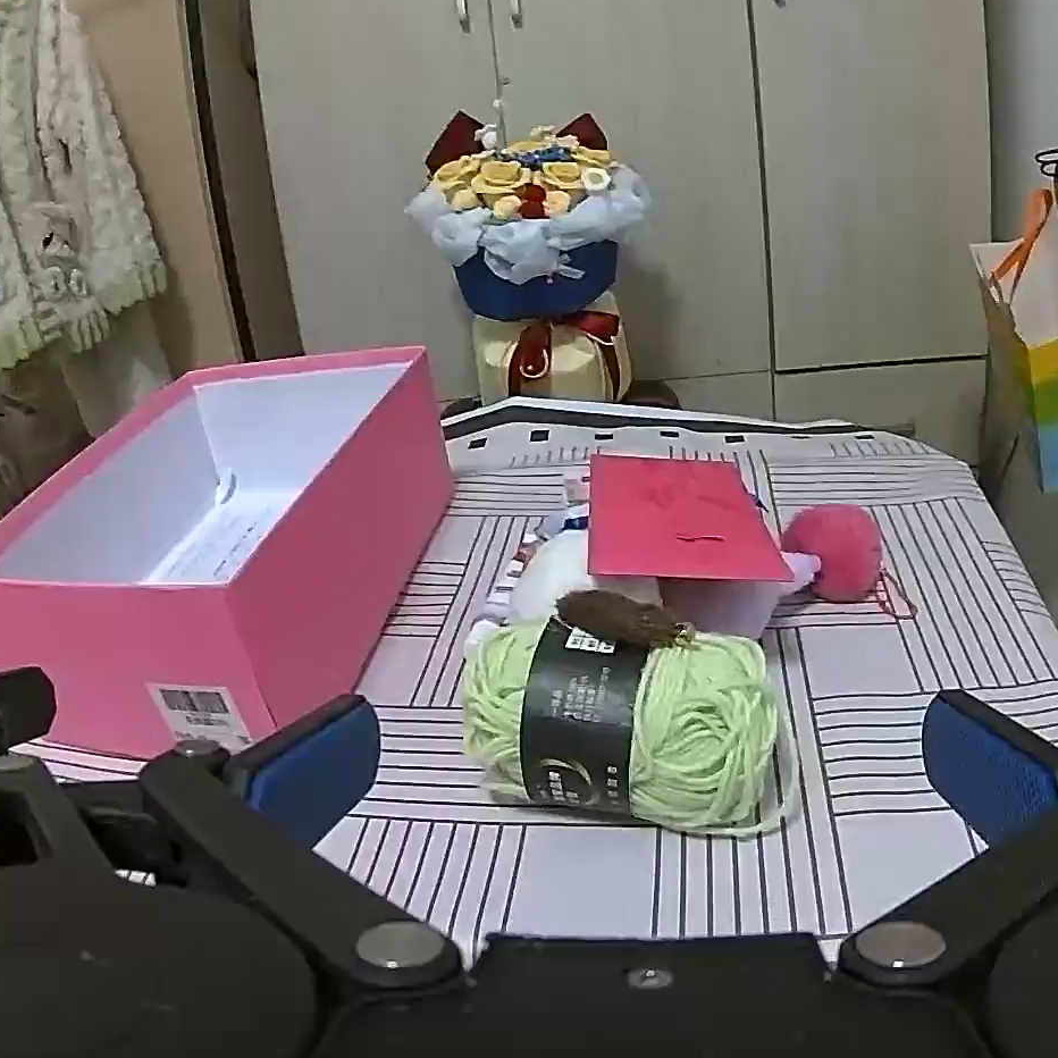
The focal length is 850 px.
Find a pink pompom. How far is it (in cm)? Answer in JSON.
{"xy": [844, 535], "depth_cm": 46.1}
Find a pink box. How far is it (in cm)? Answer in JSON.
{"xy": [144, 596], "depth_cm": 31.1}
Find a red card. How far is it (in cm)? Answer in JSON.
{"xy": [668, 519], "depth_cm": 41.7}
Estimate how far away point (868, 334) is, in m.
1.233
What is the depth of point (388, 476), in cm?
47.9
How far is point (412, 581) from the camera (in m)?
0.511
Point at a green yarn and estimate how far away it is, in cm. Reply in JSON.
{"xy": [705, 708], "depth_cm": 30.1}
